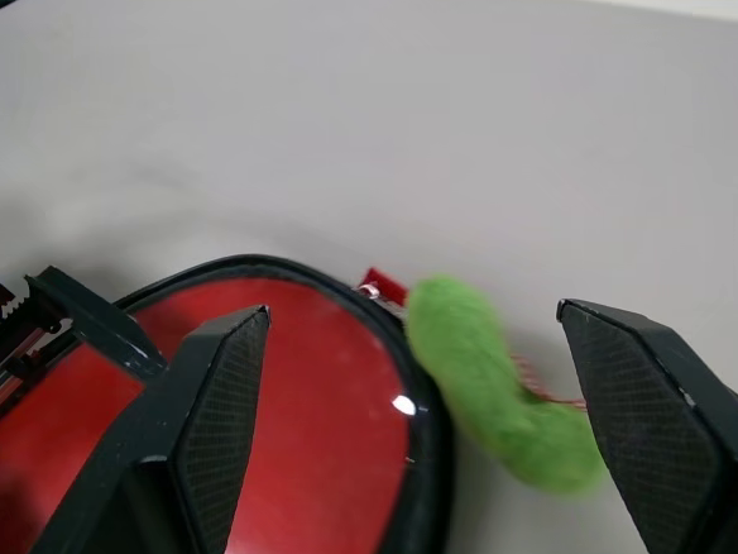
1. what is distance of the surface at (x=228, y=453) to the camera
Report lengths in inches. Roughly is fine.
3 in
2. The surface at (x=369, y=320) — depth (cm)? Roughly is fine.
18 cm
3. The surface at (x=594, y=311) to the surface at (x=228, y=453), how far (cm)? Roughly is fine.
7 cm
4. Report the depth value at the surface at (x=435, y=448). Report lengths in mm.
153 mm
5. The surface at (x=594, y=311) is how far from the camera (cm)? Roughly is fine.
9 cm
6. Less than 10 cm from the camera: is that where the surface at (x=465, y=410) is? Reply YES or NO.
NO
